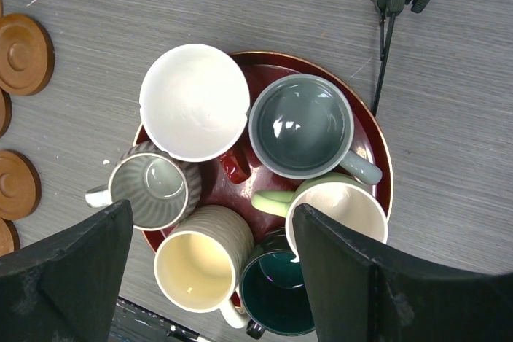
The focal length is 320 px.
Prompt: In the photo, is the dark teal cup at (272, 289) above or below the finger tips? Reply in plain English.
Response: In the photo, the dark teal cup at (272, 289) is below the finger tips.

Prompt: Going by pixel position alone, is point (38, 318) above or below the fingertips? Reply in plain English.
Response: In the picture, point (38, 318) is below the fingertips.

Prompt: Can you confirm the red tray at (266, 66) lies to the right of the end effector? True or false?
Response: True.

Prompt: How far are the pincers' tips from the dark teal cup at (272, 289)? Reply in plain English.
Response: Distance from the fingertips to the dark teal cup at (272, 289): 262 mm.

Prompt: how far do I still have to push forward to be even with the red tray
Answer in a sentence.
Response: Only counting the approach direction, the red tray is forward of the fingertip plane by 232 mm.

